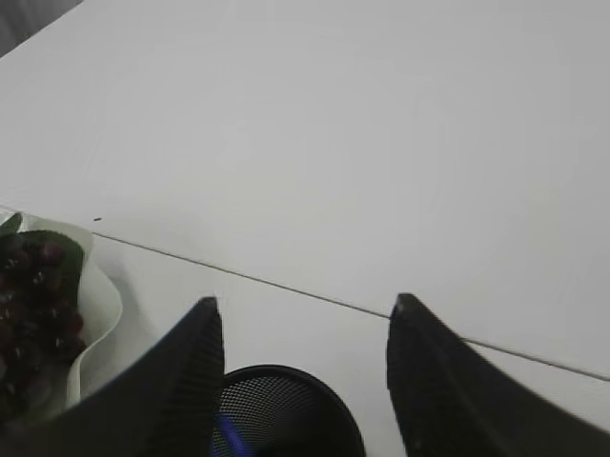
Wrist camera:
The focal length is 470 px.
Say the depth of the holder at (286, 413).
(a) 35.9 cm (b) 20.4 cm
b
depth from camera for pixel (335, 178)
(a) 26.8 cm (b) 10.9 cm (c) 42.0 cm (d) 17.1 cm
c
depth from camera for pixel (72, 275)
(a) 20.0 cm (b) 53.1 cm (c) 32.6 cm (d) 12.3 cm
c
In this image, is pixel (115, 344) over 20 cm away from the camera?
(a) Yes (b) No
a
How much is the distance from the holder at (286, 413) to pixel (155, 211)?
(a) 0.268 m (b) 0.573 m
a
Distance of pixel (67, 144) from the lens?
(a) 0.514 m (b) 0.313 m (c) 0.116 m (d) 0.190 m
a
